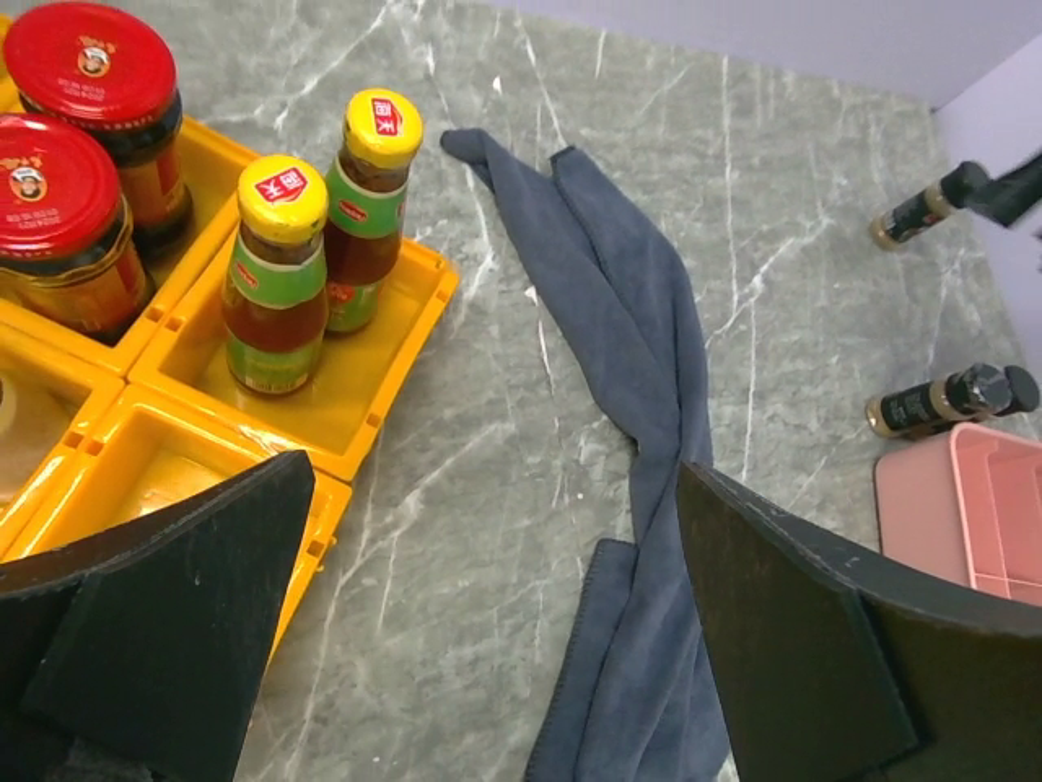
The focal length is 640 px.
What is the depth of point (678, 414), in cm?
48.1
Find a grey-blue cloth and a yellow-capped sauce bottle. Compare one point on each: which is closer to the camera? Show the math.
Grey-blue cloth: pixel (635, 707), depth ≈ 40.8 cm
Yellow-capped sauce bottle: pixel (277, 305), depth ≈ 28.6 cm
Comparison: 28.6 < 40.8
Closer: yellow-capped sauce bottle
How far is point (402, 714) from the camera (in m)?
0.374
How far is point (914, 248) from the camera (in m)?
0.697
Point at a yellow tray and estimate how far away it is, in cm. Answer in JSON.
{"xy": [331, 419], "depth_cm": 40.8}
